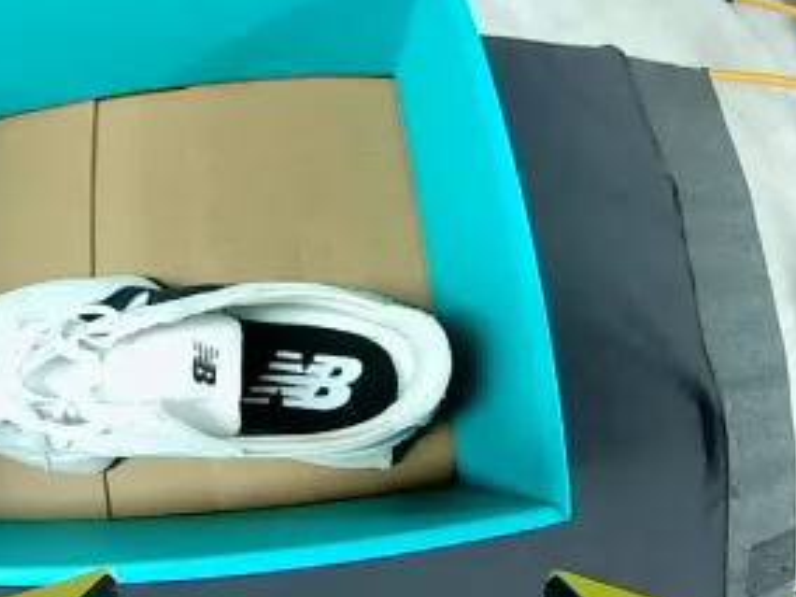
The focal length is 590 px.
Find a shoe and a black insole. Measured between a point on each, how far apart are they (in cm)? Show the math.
Shoe: at (63, 376), depth ≈ 25.6 cm
Black insole: at (312, 379), depth ≈ 30.2 cm
Offset across the image ≈ 11.6 cm
Depth offset = 30.2 − 25.6 = 4.6 cm
Total distance = √(offset across the image² + depth offset²) = √(11.6² + 4.6²) = 12.5 cm
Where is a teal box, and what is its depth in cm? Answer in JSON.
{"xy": [250, 7], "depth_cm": 29.1}
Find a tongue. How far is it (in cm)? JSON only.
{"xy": [183, 365], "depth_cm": 25.6}
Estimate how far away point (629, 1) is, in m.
1.337
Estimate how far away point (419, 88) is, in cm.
32.8
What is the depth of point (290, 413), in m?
0.298
